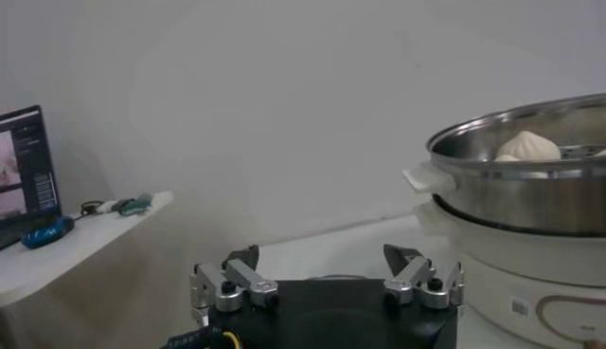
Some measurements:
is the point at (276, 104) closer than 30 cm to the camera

no

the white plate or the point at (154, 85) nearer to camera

white plate not found

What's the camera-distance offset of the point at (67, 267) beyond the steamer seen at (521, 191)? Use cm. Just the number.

11.3

